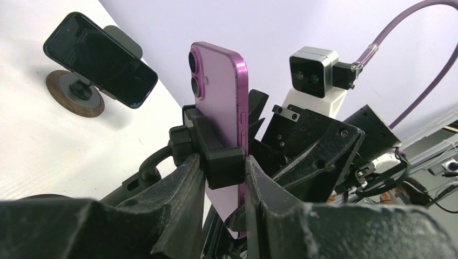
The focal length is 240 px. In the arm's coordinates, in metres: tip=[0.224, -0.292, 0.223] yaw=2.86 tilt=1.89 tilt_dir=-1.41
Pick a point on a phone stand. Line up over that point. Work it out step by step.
Phone stand: pixel (73, 93)
Going straight down, the gripper lands at: (224, 158)
Offset right in the image ≈ -0.155 m
Offset up in the image ≈ 0.231 m
Image right, in the arm's axes = (cos(yaw), sin(yaw)) = (cos(2.86), sin(2.86)) = (-0.961, 0.278)
Image up, in the arm's axes = (-sin(yaw), cos(yaw)) = (-0.278, -0.961)
Move = offset right × image right + offset up × image up = -0.155 × (-0.961, 0.278) + 0.231 × (-0.278, -0.961) = (0.085, -0.265) m
New position = tip + move = (0.224, -0.292) + (0.085, -0.265) = (0.309, -0.557) m
Length of the move = √(0.085² + (-0.265)²) = 0.278 m
Already lined up (within 0.02 m)? 0.278 ≥ 0.02, so no
